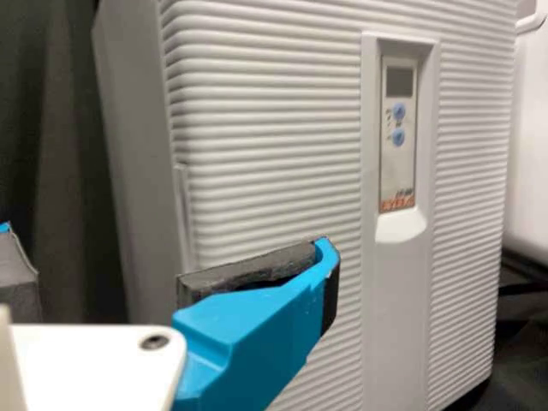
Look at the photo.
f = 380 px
The distance between the lens and the spot at pixel column 290, row 214 is 256mm.
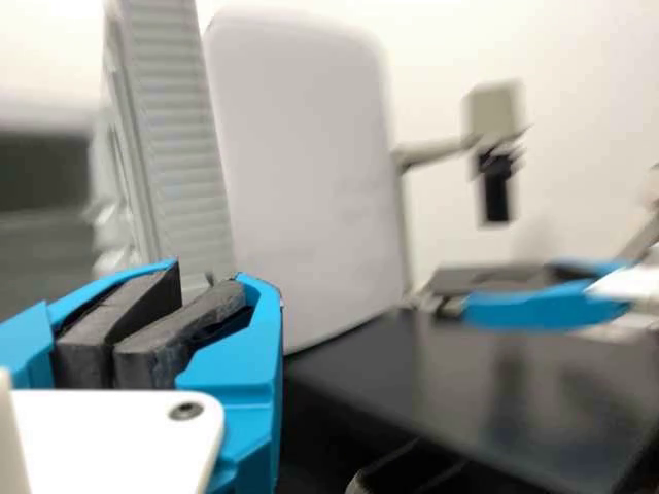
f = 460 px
The distance between the lens and the spot at pixel column 357, row 169 is 495mm.
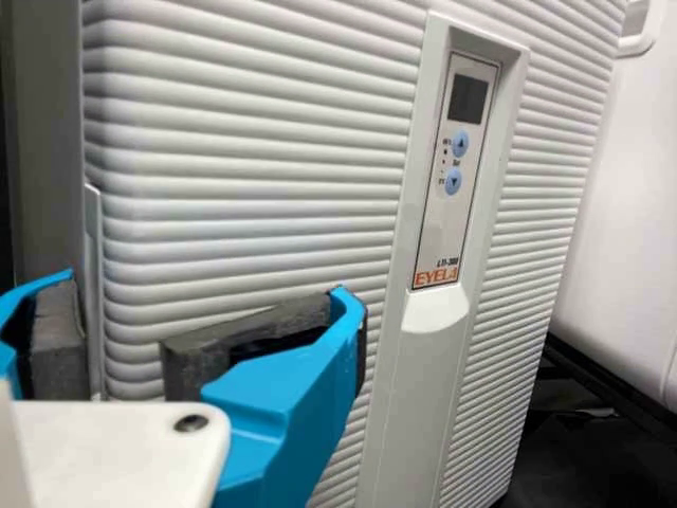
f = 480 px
The distance between the lens and the spot at pixel column 638, row 446 is 467mm.
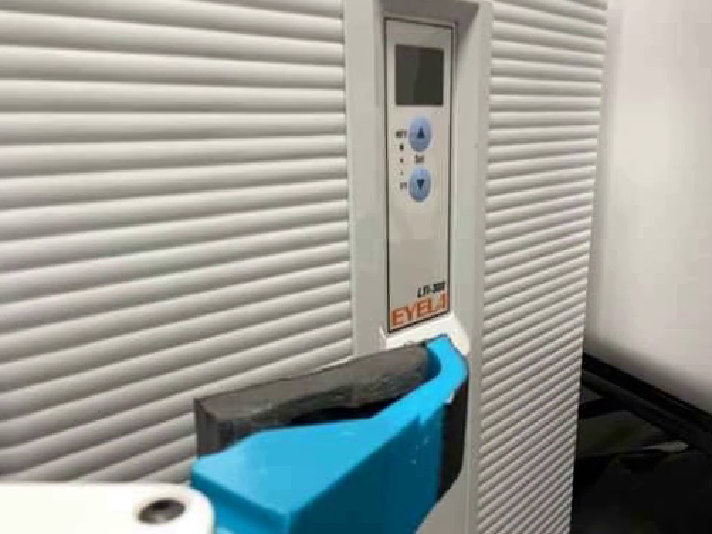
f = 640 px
The distance between the lens and the spot at pixel column 454, row 22 is 248mm.
